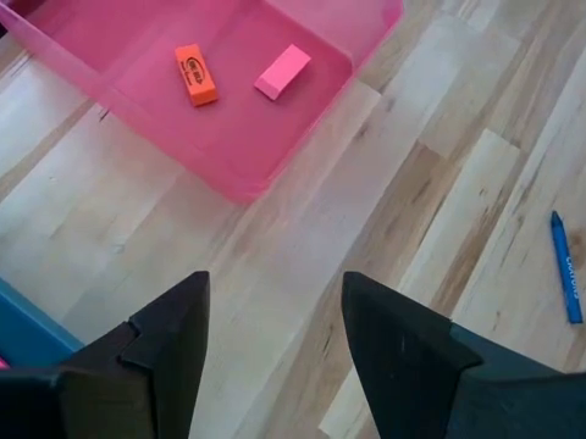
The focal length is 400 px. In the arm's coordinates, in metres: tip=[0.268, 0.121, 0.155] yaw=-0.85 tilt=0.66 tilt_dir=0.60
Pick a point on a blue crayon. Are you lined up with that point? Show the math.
Blue crayon: pixel (557, 227)
Spot straight below the gripper: (239, 326)
Error right in the picture ≈ 0.256 m
Error up in the picture ≈ 0.078 m
Picture right, in the arm's axes = (cos(yaw), sin(yaw)) = (cos(-0.85), sin(-0.85)) = (0.660, -0.751)
Picture up, in the arm's axes = (-sin(yaw), cos(yaw)) = (0.751, 0.660)
Move = error right × picture right + error up × picture up = 0.256 × (0.660, -0.751) + 0.078 × (0.751, 0.660) = (0.228, -0.141) m
Target = tip + move = (0.268, 0.121) + (0.228, -0.141) = (0.496, -0.020) m
Length of the move = √(0.228² + (-0.141)²) = 0.268 m
Lined up (within 0.02 m)? 0.268 ≥ 0.02, so no
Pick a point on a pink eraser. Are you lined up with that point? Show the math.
Pink eraser: pixel (291, 61)
Spot straight below the gripper: (239, 326)
Error right in the picture ≈ 0.040 m
Error up in the picture ≈ 0.212 m
Picture right, in the arm's axes = (cos(yaw), sin(yaw)) = (cos(-0.85), sin(-0.85)) = (0.660, -0.751)
Picture up, in the arm's axes = (-sin(yaw), cos(yaw)) = (0.751, 0.660)
Move = error right × picture right + error up × picture up = 0.040 × (0.660, -0.751) + 0.212 × (0.751, 0.660) = (0.186, 0.110) m
Target = tip + move = (0.268, 0.121) + (0.186, 0.110) = (0.454, 0.231) m
Length of the move = √(0.186² + 0.110²) = 0.216 m
Lined up (within 0.02 m)? 0.216 ≥ 0.02, so no
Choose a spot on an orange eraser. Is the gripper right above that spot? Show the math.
Orange eraser: pixel (199, 83)
Spot straight below the gripper: (239, 326)
Error right in the picture ≈ -0.034 m
Error up in the picture ≈ 0.184 m
Picture right, in the arm's axes = (cos(yaw), sin(yaw)) = (cos(-0.85), sin(-0.85)) = (0.660, -0.751)
Picture up, in the arm's axes = (-sin(yaw), cos(yaw)) = (0.751, 0.660)
Move = error right × picture right + error up × picture up = -0.034 × (0.660, -0.751) + 0.184 × (0.751, 0.660) = (0.116, 0.147) m
Target = tip + move = (0.268, 0.121) + (0.116, 0.147) = (0.384, 0.268) m
Length of the move = √(0.116² + 0.147²) = 0.187 m
Lined up (within 0.02 m)? 0.187 ≥ 0.02, so no
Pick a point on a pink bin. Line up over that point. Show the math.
Pink bin: pixel (106, 42)
Spot straight below the gripper: (239, 326)
Error right in the picture ≈ -0.112 m
Error up in the picture ≈ 0.224 m
Picture right, in the arm's axes = (cos(yaw), sin(yaw)) = (cos(-0.85), sin(-0.85)) = (0.660, -0.751)
Picture up, in the arm's axes = (-sin(yaw), cos(yaw)) = (0.751, 0.660)
Move = error right × picture right + error up × picture up = -0.112 × (0.660, -0.751) + 0.224 × (0.751, 0.660) = (0.094, 0.232) m
Target = tip + move = (0.268, 0.121) + (0.094, 0.232) = (0.362, 0.353) m
Length of the move = √(0.094² + 0.232²) = 0.250 m
Lined up already (within 0.02 m)? 0.250 ≥ 0.02, so no
